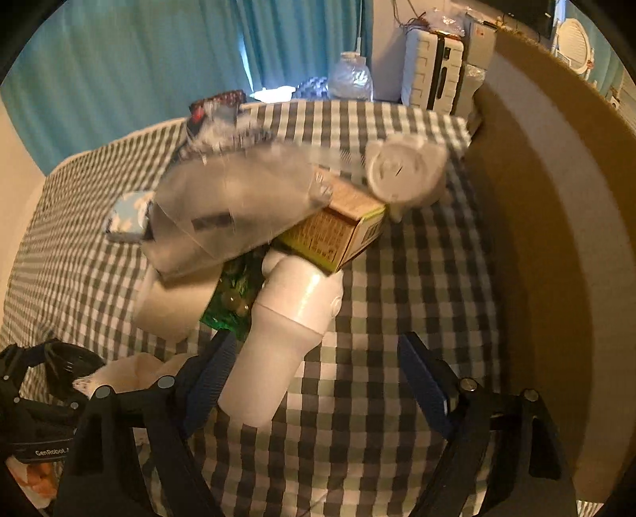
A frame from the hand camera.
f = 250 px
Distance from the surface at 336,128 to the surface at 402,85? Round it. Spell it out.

Sixty-two inches.

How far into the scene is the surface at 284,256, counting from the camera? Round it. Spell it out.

Five inches.

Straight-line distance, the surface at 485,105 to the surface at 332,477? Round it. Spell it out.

Eleven inches.

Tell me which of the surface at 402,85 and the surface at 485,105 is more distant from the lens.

The surface at 402,85.

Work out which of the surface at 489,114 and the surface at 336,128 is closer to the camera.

The surface at 489,114.

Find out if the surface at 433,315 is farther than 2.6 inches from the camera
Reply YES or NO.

YES.

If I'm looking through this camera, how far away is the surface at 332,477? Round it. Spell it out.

Four inches.

